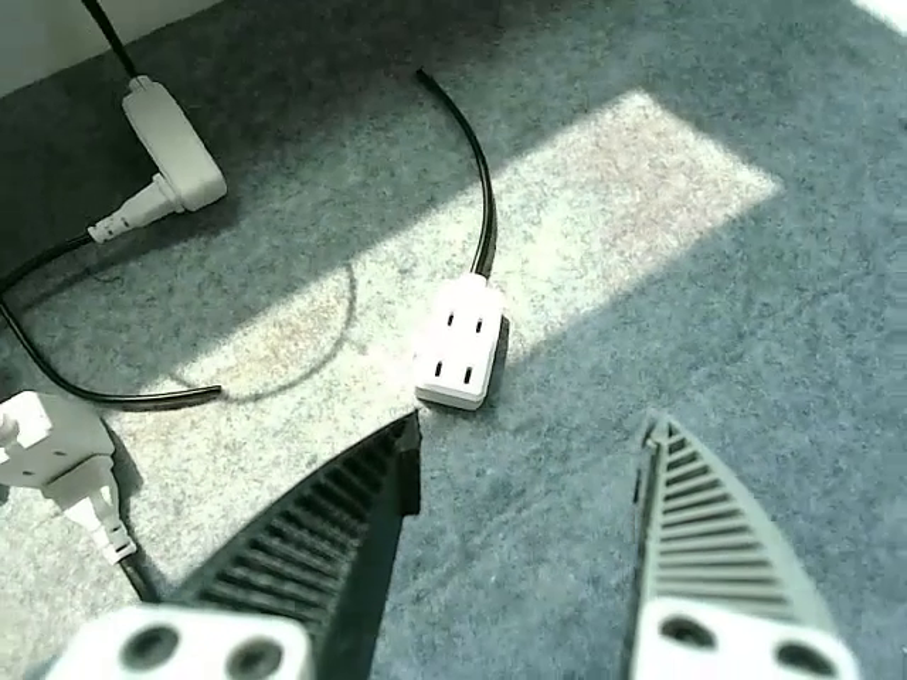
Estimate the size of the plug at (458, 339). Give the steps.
Real size ≈ 5.8 cm
Edges: (445, 404), (472, 273)
Size in pixels = √((472 − 445)² + (404 − 273)²) = 134 px
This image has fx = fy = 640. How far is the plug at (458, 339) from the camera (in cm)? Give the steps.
Distance from the camera = focal length × real size / size in pixels = 640 × 5.8 / 134 = 27.7 cm
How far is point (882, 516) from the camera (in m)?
0.259
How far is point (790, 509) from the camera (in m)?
0.259
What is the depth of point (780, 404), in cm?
27.3
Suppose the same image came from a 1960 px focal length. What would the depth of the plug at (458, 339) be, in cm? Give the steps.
Distance from the camera = focal length × real size / size in pixels = 1960 × 5.8 / 134 = 84.8 cm
